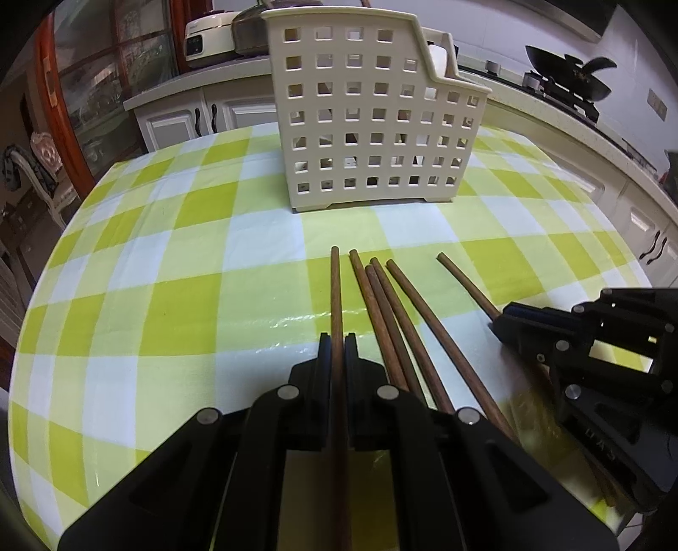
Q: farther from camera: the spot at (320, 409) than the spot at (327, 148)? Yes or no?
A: no
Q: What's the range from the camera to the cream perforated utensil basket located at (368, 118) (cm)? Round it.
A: 14 cm
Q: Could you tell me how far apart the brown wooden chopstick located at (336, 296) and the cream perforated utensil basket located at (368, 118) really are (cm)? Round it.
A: 11 cm
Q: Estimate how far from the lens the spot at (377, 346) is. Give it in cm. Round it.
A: 13 cm
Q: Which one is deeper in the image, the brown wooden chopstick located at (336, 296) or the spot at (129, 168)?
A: the spot at (129, 168)
